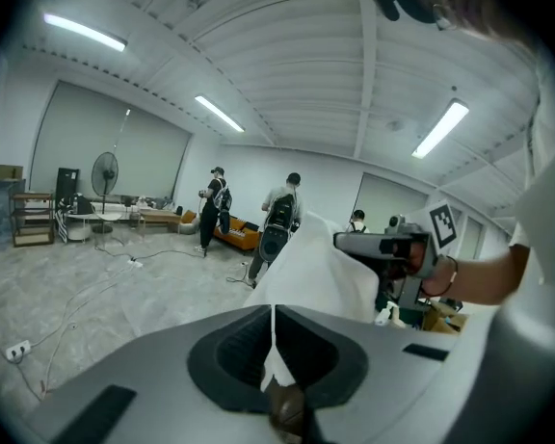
Which of the point at x=254, y=155 or the point at x=339, y=196 is the shorter distance from the camera?
Answer:
point at x=339, y=196
Give me the direct distance from the point at x=390, y=189 to the point at x=337, y=117. (in m) Number only.
Answer:
1.92
Would you say the point at x=390, y=189 is behind the point at x=337, y=117, depth-wise, from the camera's view? (Y/N)
Answer:
Y
Checking: how far is the point at x=318, y=130 from my camera right now? (in m) Number only.
Answer:
2.63
If you stretched a string from the point at x=339, y=196 straight to the point at x=254, y=155, how long would it be? (in m) Number only.
Answer:
2.49
Estimate depth: the point at x=156, y=169. (in m) Number only.
Answer:
2.98
How far from the camera would you say the point at x=252, y=162 is? (in m) Number only.
Answer:
3.88
Find the real distance, not the image one, between the point at x=156, y=169 and the point at x=252, y=162. (in m) Number only.
Answer:
2.58
